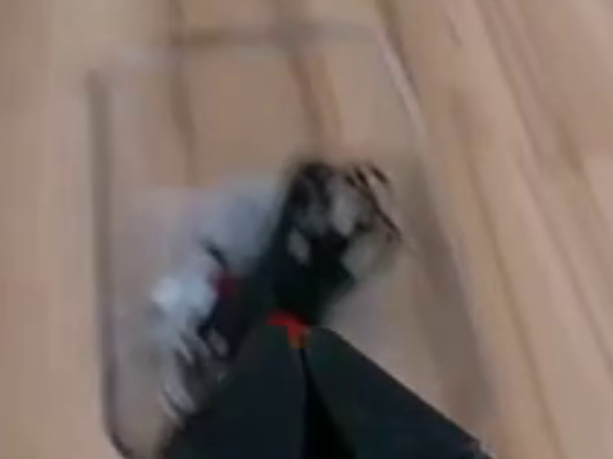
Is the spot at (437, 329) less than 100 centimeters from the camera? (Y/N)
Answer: Y
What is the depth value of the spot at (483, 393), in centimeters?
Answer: 49.3 centimeters
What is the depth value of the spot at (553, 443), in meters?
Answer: 0.479 meters
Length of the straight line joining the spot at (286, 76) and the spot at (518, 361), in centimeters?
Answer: 24.0 centimeters
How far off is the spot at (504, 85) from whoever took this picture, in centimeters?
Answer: 62.3 centimeters
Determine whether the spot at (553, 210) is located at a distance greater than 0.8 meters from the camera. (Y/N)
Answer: N
